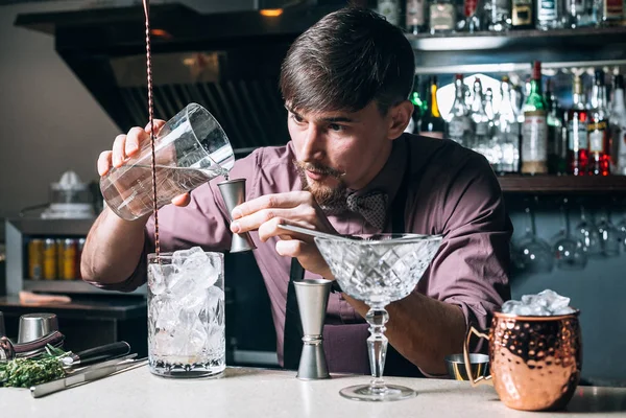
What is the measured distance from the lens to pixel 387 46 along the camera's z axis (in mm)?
1780

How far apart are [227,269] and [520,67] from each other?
1.41 metres

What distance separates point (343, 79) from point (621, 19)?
159 centimetres

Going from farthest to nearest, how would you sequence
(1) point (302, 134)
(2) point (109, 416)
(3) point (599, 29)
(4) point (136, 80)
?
1. (4) point (136, 80)
2. (3) point (599, 29)
3. (1) point (302, 134)
4. (2) point (109, 416)

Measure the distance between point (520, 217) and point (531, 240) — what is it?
0.10 m

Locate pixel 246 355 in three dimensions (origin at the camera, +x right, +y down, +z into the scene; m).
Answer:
(-0.26, 0.59, 3.24)

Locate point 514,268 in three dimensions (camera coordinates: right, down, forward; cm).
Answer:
(79, 23, 317)

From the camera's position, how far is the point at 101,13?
10.8 ft

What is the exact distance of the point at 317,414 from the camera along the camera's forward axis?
102 cm

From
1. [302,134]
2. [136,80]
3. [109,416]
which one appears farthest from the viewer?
[136,80]

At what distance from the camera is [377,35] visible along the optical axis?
1.77m

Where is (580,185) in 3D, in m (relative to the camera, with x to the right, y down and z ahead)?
(0.93, -0.08, 2.82)

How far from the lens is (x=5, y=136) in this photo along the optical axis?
4.03 metres

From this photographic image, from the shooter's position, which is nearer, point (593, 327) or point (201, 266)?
point (201, 266)

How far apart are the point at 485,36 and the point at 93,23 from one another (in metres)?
1.60

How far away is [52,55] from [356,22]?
2.54 meters

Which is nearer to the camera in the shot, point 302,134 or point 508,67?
point 302,134

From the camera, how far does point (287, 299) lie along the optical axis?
182cm

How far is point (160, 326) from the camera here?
122 cm

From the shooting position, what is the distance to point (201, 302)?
1.22m

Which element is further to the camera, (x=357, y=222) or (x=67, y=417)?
(x=357, y=222)

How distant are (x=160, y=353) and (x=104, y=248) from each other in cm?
61

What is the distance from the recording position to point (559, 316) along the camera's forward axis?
102 cm
